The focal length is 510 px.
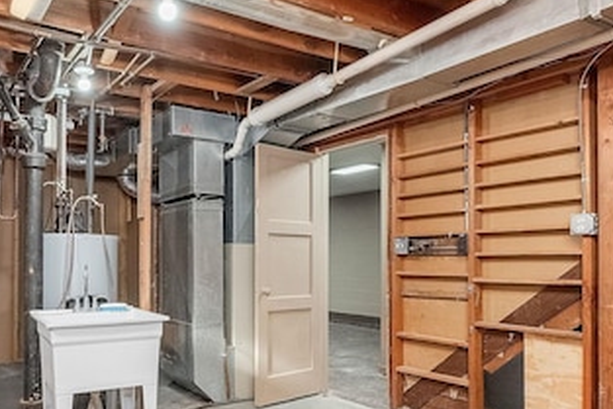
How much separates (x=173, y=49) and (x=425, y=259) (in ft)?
7.43

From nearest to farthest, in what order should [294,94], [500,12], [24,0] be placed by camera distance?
[24,0] → [500,12] → [294,94]

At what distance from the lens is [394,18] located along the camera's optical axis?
122 inches

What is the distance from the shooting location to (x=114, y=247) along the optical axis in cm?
332

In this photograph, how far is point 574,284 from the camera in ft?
10.1

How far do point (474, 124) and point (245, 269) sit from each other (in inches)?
76.9

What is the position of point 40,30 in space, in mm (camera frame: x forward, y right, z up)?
(2677, -1451, 934)

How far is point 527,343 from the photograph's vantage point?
326 cm

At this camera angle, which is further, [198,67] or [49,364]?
[198,67]

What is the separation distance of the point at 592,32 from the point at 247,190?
2.46 meters

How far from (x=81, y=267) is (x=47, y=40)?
54.7 inches

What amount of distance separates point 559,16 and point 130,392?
291 cm

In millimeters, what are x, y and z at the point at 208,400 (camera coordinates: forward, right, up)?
(3885, -805, -1591)

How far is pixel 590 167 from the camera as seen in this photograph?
3088 mm

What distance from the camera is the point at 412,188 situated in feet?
13.2

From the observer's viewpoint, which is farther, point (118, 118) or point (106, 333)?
point (118, 118)

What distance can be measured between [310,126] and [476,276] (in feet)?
5.32

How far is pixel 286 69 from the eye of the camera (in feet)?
12.0

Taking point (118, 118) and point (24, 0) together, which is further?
point (118, 118)

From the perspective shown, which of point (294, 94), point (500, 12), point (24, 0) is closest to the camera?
point (24, 0)

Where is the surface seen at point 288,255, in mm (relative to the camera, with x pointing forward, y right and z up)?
(4283, -182, -443)

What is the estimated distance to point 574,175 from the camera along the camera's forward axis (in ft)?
10.5

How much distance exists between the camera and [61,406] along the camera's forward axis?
7.44ft
